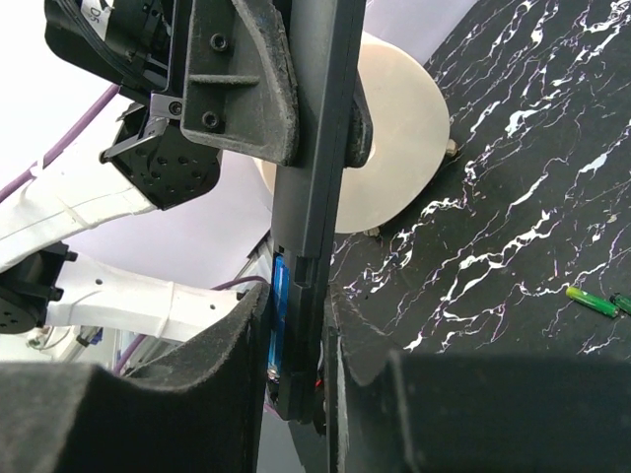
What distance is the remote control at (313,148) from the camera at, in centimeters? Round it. 12 cm
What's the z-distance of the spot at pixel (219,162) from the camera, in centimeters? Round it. 29 cm
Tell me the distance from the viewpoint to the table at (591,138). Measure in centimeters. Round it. 45 cm
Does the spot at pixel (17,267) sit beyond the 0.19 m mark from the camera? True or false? True
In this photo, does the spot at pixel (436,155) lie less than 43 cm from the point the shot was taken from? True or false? False
